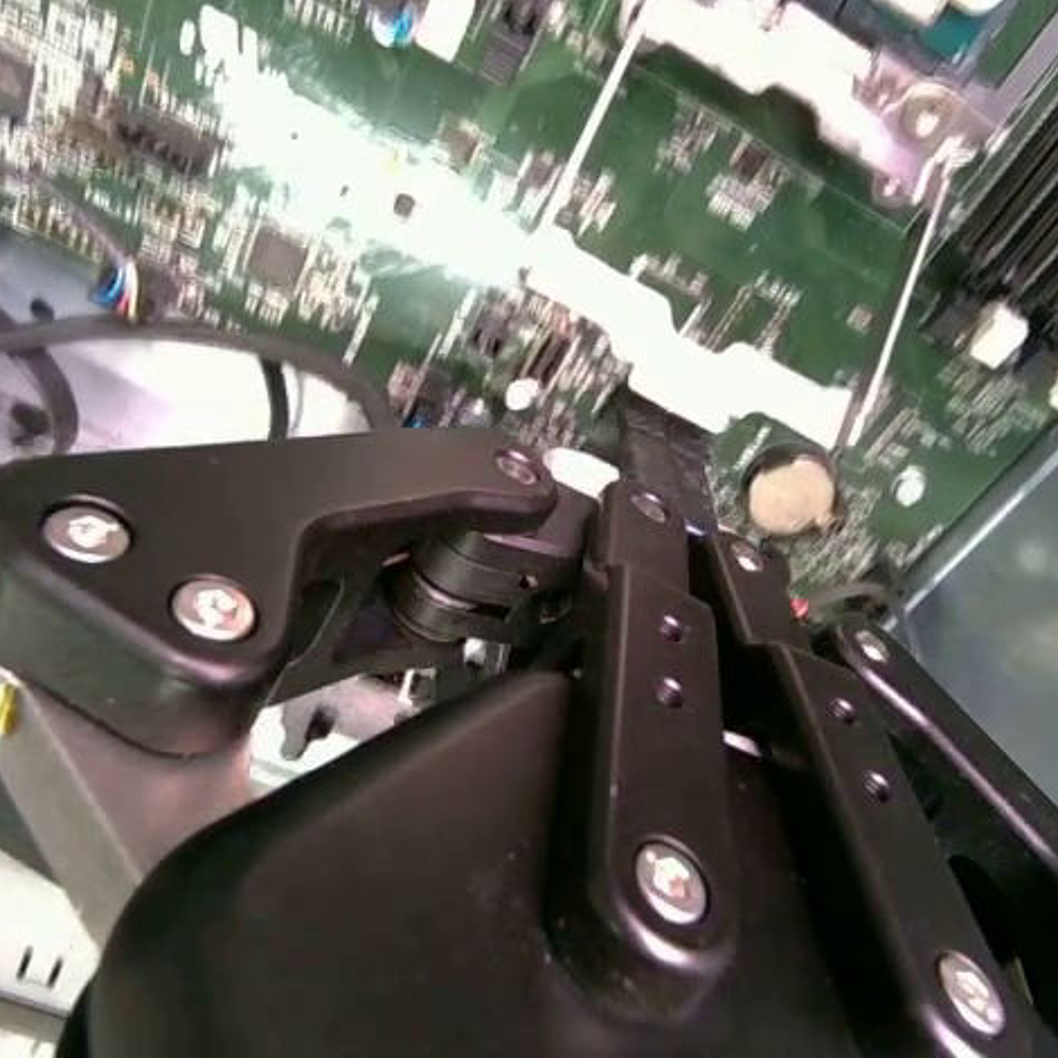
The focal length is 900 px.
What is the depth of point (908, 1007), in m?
0.06
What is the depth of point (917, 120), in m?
0.16
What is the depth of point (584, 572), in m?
0.11
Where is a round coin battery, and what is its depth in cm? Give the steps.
Location: (786, 489)
Opposite edges: (741, 498), (837, 484)
Apparent size = √((837 - 741)² + (498 - 484)²) = 97 px
Actual size ≈ 2.2 cm
Depth = focal length × actual size / apparent size = 900 × 2.2 / 97 = 20.4 cm
